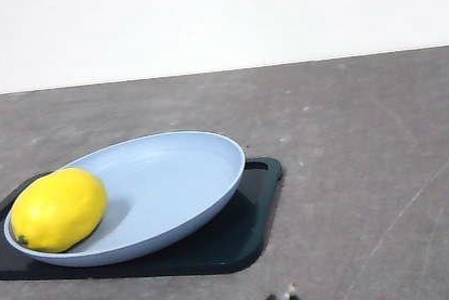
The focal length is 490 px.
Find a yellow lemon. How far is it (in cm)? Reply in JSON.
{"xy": [57, 207], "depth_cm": 35.5}
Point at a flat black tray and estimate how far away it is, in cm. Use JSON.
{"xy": [241, 239], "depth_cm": 36.9}
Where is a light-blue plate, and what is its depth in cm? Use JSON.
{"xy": [171, 182], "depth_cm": 44.5}
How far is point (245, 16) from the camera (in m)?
0.73
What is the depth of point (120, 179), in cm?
46.3
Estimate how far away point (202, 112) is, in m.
0.63
